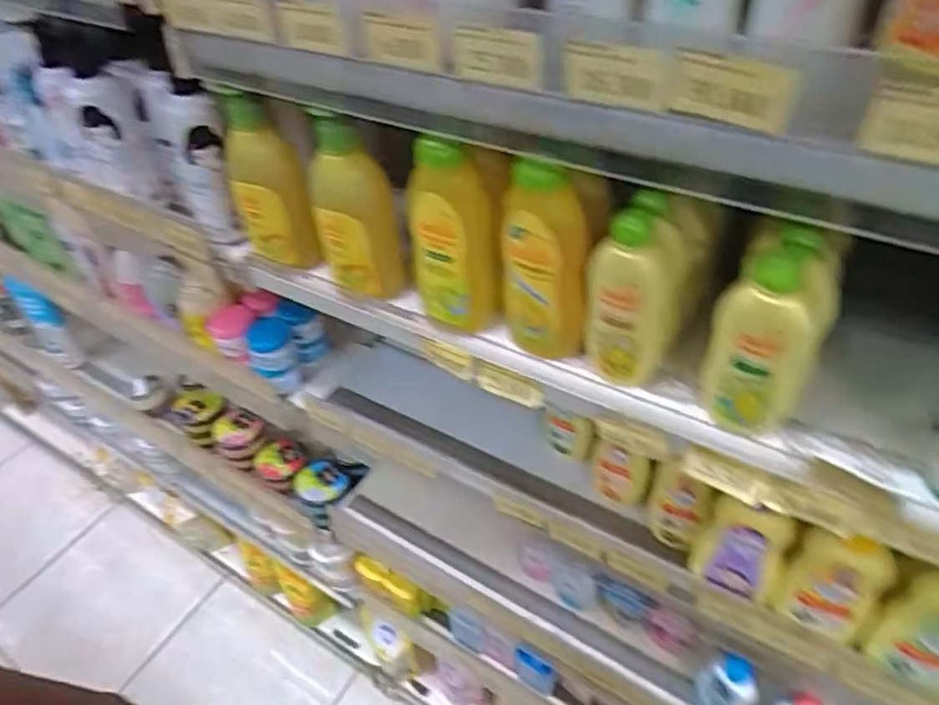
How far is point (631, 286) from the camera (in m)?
0.42
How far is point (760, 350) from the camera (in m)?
0.38
